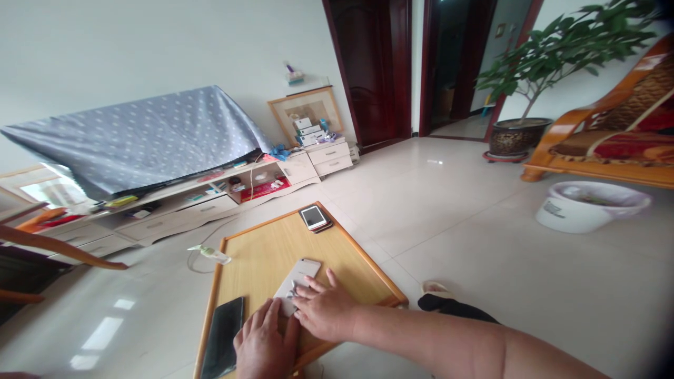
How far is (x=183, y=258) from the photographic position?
1.424 meters

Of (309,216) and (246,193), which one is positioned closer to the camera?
(309,216)

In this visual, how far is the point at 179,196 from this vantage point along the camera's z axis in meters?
1.773

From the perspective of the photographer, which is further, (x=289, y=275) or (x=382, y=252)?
(x=382, y=252)

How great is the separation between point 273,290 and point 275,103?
2036 millimetres

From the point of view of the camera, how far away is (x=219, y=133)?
58.11 inches

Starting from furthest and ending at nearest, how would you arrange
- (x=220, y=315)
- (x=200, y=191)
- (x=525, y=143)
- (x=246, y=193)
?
1. (x=246, y=193)
2. (x=200, y=191)
3. (x=525, y=143)
4. (x=220, y=315)

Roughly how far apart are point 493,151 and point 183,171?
113.15 inches

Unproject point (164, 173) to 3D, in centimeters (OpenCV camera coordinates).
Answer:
(-168.5, -27.1, 163.3)

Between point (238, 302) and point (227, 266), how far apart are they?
0.573 ft

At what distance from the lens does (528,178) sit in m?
1.219

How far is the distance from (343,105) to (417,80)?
1.077 metres

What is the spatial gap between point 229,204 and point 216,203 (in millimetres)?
102

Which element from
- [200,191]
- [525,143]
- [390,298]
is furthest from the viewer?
[200,191]

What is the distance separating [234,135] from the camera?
152.3 centimetres

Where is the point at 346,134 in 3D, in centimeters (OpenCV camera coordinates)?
(9.7, -99.4, 210.2)

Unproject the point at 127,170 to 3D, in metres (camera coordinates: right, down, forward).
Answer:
(-2.018, -0.310, 1.613)

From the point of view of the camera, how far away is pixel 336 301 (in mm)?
327

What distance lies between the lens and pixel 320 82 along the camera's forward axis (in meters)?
1.792

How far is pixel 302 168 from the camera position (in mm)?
1764

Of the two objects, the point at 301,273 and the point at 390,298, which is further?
the point at 301,273

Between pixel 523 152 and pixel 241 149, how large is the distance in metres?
2.509

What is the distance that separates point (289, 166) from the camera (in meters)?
1.685
